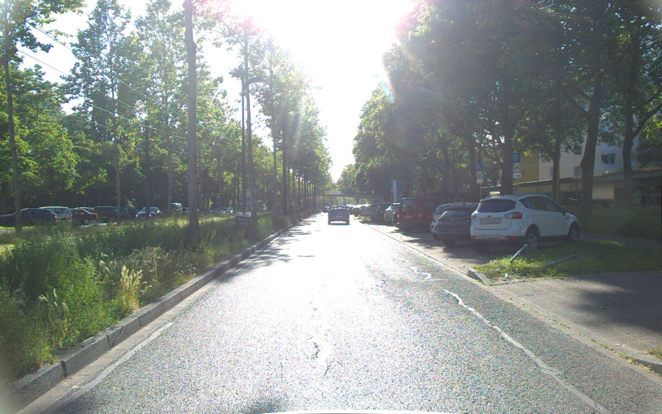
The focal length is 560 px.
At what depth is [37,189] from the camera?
7024 cm

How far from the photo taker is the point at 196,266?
12.1 metres

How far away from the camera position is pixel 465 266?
13581 mm

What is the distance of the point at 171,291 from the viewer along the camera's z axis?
894 cm

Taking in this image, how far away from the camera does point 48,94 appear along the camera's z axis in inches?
1984

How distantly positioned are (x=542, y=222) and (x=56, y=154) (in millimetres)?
46877

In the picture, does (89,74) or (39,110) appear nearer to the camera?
(89,74)

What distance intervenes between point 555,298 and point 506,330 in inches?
103

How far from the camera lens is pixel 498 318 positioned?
7738mm

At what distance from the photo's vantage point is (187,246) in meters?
13.7

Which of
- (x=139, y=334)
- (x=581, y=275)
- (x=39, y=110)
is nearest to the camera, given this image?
(x=139, y=334)

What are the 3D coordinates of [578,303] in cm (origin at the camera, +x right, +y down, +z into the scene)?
(372, 147, 858)

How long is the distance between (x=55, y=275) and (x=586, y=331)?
6.48 m

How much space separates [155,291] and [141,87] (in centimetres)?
3449

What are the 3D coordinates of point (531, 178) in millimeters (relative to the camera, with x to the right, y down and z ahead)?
(27394, -3331, 78369)

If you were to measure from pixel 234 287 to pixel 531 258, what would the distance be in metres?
7.02

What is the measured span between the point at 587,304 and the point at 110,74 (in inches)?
1435

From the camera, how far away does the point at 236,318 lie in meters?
7.60

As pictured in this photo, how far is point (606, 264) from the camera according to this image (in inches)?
456

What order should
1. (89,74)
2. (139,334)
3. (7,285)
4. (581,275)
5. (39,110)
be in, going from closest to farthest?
(7,285), (139,334), (581,275), (89,74), (39,110)

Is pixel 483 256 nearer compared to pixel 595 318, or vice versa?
pixel 595 318

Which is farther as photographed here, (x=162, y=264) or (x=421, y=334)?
(x=162, y=264)

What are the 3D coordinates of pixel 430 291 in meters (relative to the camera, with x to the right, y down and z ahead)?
(1.72, 1.52, 10.14)
